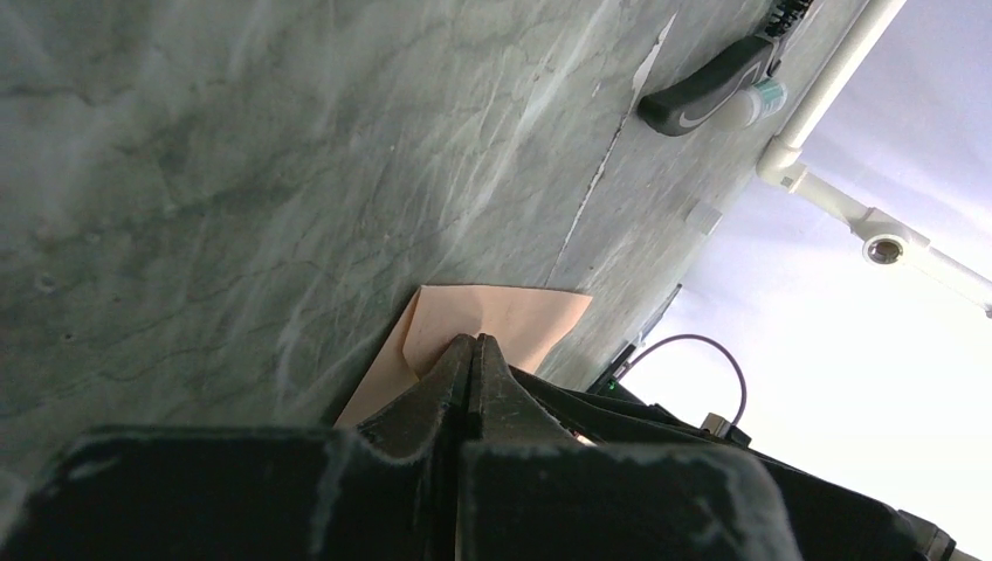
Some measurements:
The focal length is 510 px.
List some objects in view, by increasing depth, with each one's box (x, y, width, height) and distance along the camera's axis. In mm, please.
1. black hairbrush: [638, 0, 176, 137], 147 mm
2. clear plastic bottle: [710, 78, 77, 53], 210 mm
3. white pipe: [778, 0, 129, 148], 490 mm
4. white pipe: [908, 247, 84, 71], 505 mm
5. white pipe: [792, 172, 77, 59], 551 mm

